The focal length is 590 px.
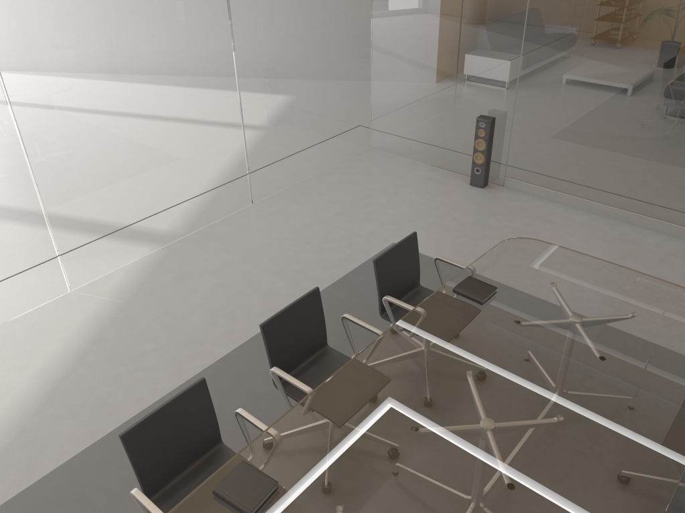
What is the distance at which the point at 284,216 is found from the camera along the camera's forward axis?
5.57 m

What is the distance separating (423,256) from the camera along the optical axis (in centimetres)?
489

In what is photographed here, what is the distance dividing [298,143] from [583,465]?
443 cm

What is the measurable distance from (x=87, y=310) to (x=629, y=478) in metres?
3.70

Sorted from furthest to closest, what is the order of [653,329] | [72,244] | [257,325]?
[72,244]
[257,325]
[653,329]

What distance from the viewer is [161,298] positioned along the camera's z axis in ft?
14.7

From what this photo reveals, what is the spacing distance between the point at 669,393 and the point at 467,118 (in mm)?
3907

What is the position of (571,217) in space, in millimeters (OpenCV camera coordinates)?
(2090, -357, 5411)

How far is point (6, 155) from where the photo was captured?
3899 millimetres

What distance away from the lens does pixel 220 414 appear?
3.48 m

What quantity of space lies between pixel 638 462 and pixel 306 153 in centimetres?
455

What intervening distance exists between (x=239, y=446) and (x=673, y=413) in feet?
7.04

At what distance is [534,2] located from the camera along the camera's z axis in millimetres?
5028

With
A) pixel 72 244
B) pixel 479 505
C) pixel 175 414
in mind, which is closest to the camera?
pixel 479 505

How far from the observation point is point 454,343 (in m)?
2.88

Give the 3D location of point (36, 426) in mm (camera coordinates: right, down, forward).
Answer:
(-1775, 988, 3441)

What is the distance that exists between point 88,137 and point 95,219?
2.08ft

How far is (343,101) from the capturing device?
20.7 feet

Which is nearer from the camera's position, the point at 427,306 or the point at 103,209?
the point at 427,306

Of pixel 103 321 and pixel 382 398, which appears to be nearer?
pixel 382 398

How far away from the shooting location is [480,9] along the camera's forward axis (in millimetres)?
5370

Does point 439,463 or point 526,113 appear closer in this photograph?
point 439,463

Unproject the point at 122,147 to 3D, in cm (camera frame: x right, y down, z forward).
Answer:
(-168, -83, 452)
